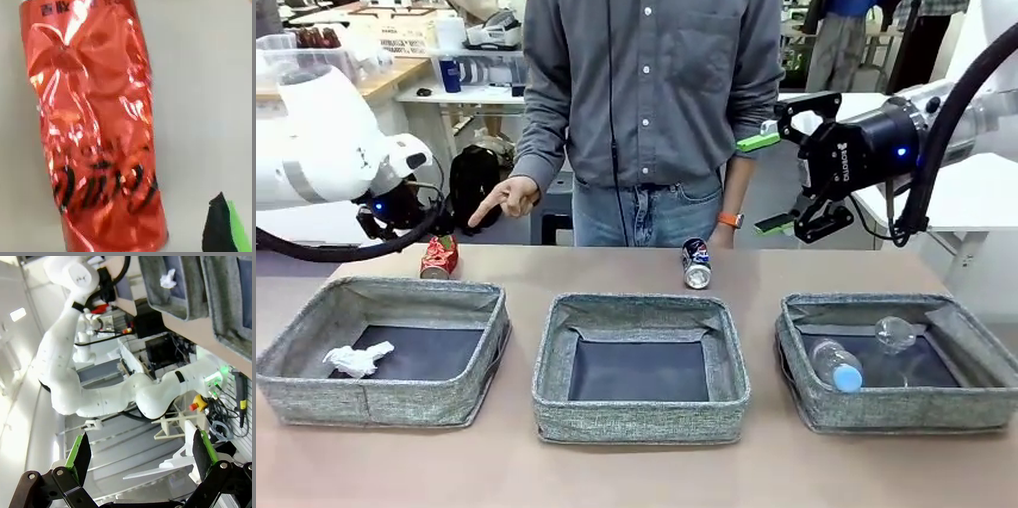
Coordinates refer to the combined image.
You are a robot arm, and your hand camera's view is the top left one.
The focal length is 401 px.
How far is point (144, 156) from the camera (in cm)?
17.2
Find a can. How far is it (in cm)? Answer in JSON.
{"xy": [95, 137], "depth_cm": 16.9}
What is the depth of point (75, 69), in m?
0.166
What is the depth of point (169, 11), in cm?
21.0
